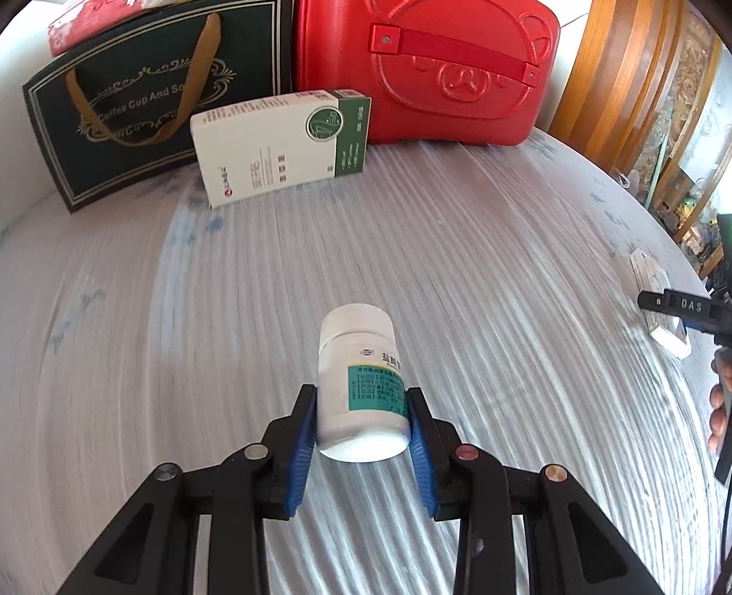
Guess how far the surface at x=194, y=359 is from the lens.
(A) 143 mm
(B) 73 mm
A
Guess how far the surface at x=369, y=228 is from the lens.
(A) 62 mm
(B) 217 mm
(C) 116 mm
B
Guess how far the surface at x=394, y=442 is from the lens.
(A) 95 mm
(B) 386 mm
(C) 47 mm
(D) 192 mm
A
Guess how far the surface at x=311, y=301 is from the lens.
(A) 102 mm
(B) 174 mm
B
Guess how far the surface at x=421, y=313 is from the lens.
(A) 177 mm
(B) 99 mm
A
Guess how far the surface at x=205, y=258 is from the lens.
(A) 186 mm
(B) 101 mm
A
